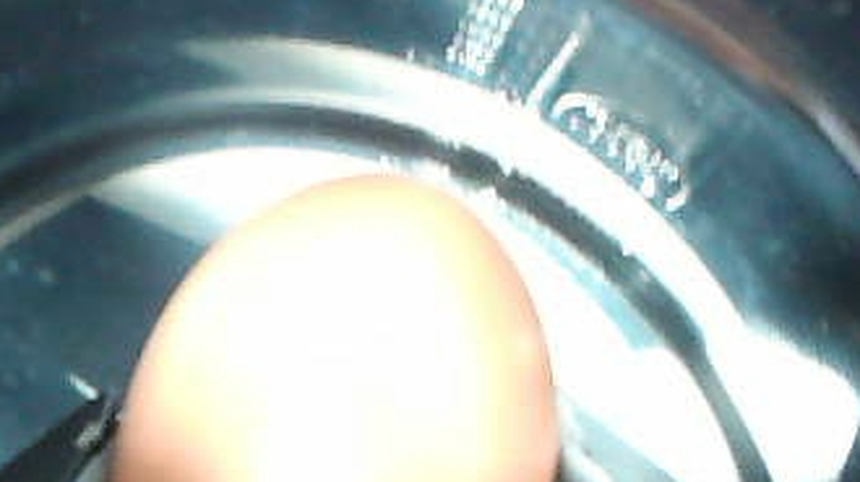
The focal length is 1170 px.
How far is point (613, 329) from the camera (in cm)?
16.7
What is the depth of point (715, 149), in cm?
15.0
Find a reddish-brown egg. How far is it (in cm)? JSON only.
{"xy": [337, 436], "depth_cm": 10.1}
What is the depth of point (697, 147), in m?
0.152
